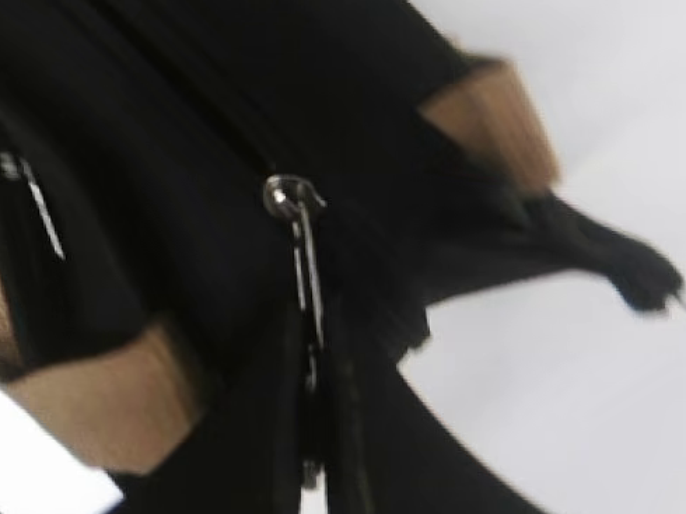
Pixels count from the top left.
- which one is more distant point [576, 507] or point [342, 339]
Answer in JSON.
- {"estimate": "point [576, 507]"}
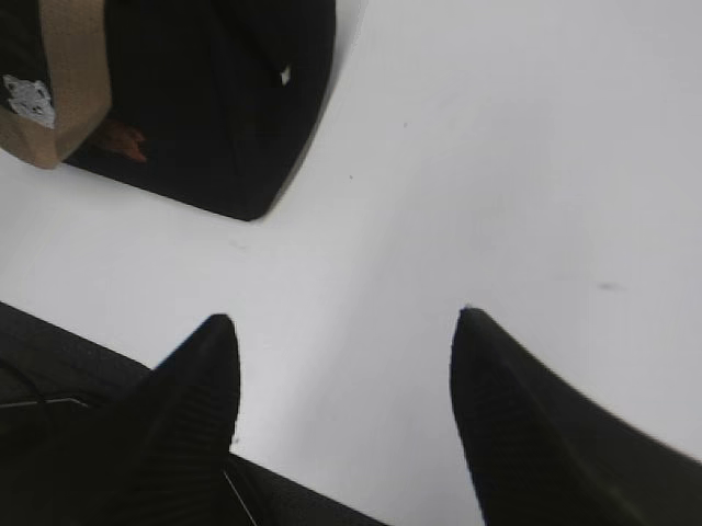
- which one is more distant point [2, 104] or point [655, 261]
Answer in JSON.
- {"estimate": "point [655, 261]"}
